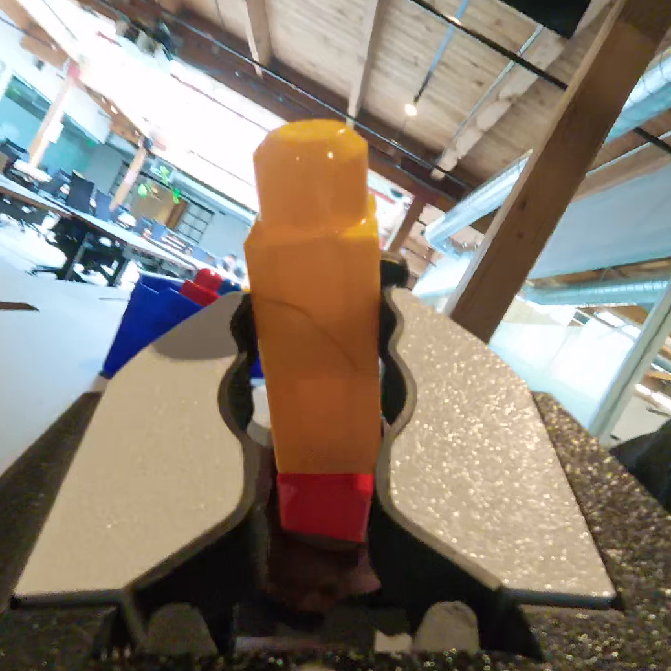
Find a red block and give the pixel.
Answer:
[207,285]

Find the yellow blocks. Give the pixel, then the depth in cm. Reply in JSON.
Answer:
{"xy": [314, 329], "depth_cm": 12.8}

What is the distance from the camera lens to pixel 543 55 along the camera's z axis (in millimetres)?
3654

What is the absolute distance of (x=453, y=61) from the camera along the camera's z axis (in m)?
4.492

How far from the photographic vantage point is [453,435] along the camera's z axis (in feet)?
0.284

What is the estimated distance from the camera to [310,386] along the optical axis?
0.137 m

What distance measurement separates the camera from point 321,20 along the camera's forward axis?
4.924m

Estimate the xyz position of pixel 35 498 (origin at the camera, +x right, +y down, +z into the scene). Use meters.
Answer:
(-0.043, 0.023, 0.072)

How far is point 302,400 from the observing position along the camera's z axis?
0.139 meters

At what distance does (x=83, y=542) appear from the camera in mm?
66

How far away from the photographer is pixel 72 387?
41.6cm

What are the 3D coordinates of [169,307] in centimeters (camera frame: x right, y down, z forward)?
(-15.9, -2.5, 48.8)
